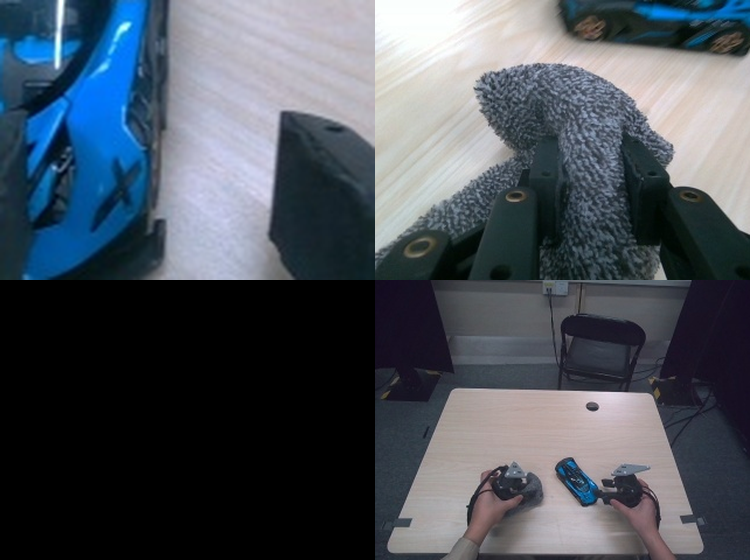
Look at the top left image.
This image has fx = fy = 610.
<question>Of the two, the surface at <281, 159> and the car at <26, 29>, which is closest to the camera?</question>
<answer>The surface at <281, 159></answer>
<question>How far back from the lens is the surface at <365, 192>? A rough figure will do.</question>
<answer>3 inches</answer>
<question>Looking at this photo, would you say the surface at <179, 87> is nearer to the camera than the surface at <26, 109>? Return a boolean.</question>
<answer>False</answer>
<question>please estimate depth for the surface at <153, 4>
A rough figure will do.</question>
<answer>5 inches</answer>
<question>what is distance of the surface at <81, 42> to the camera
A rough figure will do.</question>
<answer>5 inches</answer>
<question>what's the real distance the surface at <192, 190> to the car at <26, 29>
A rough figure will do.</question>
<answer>2 inches</answer>
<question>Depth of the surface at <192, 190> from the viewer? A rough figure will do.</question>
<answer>5 inches</answer>
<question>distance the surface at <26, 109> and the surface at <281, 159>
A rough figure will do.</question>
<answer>2 inches</answer>
